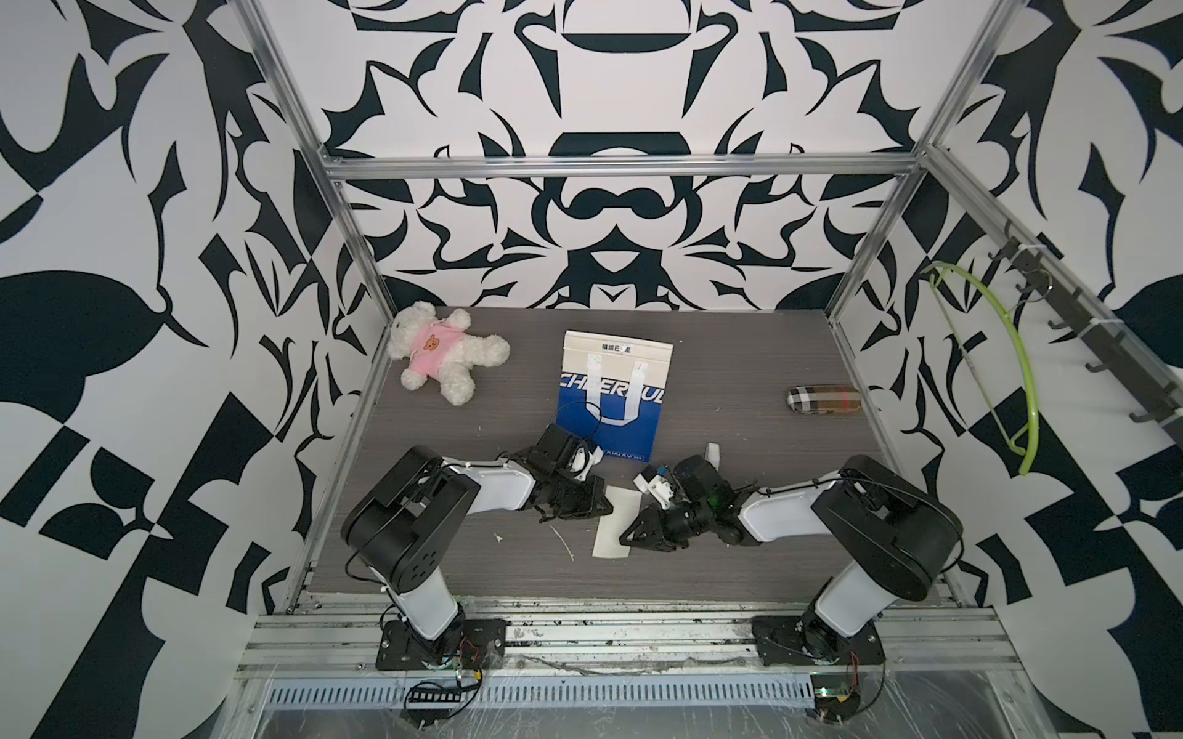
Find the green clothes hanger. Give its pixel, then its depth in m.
(1013, 442), 0.712 m
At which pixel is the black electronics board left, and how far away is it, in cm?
(422, 694), 73.6 cm
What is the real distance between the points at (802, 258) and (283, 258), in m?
1.118
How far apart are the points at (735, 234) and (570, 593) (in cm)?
84.4
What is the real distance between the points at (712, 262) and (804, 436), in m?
0.461
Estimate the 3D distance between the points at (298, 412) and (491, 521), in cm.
42.7
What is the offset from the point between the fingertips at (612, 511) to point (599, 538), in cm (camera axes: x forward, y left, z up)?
-3.1, 2.5, -4.0
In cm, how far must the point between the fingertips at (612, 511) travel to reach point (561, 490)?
15.2
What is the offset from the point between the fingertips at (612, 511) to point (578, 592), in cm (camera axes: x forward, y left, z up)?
-8.3, 6.2, -11.4
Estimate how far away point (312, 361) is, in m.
0.936
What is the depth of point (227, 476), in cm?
71.7
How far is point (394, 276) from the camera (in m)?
1.170
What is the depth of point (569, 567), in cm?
83.5
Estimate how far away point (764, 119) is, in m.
0.893
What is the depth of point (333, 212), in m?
1.004
